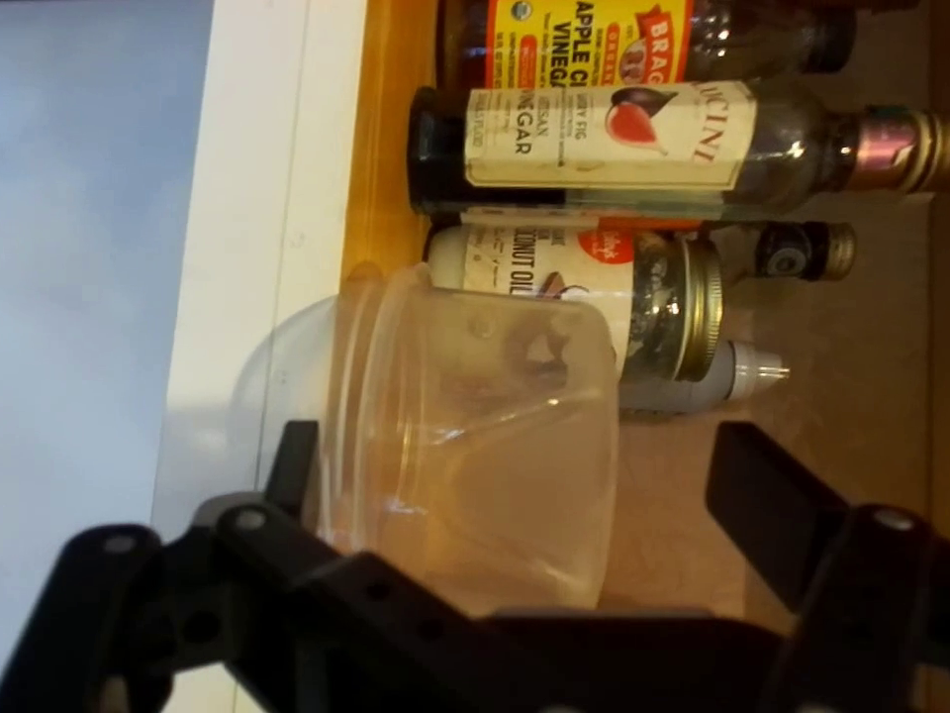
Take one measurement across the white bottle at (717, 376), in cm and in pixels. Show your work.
Actual span ≈ 8.2 cm
Edges: (630, 413), (774, 353)
Span in the image = √((774 − 630)² + (413 − 353)²) = 156 px
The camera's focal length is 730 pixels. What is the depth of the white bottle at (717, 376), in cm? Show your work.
Distance = focal length × actual span / span in the image = 730 × 8.2 / 156 = 38.4 cm
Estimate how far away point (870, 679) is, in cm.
7.4
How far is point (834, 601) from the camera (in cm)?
8.9
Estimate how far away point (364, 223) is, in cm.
23.4
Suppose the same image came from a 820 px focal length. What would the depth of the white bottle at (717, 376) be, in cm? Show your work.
Distance = focal length × actual span / span in the image = 820 × 8.2 / 156 = 43.1 cm
